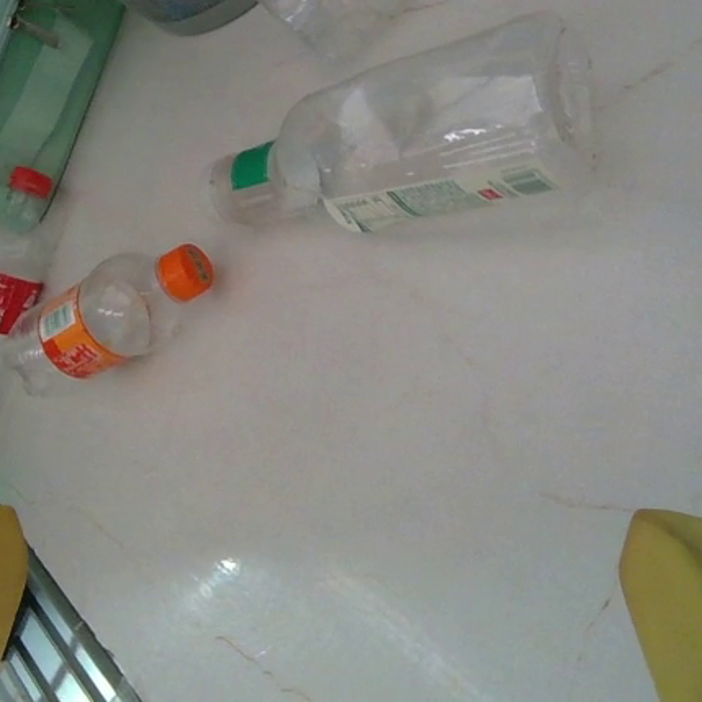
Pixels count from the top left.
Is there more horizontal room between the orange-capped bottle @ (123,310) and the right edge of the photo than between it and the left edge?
Yes.
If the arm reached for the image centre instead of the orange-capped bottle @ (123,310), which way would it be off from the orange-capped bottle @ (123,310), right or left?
Right.
